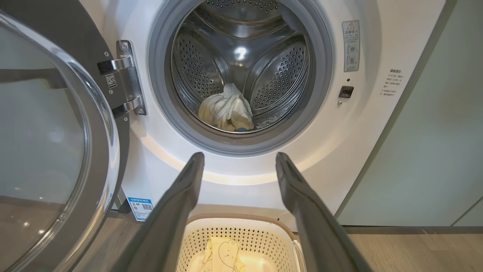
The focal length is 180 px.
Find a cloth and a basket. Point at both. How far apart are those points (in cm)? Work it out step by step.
Cloth: at (225, 110), depth ≈ 45.7 cm
Basket: at (269, 252), depth ≈ 52.8 cm
Difference across the image ≈ 41.9 cm
Depth difference = 52.8 - 45.7 = 7.1 cm
Straight-line distance = √(difference across the image² + depth difference²) = √(41.9² + 7.1²) = 42.5 cm
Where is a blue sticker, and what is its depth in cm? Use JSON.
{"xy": [141, 205], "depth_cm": 54.1}
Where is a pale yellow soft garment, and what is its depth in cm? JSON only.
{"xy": [220, 258], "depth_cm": 47.2}
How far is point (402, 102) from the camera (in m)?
0.332
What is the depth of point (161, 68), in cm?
33.0
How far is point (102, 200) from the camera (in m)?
0.239
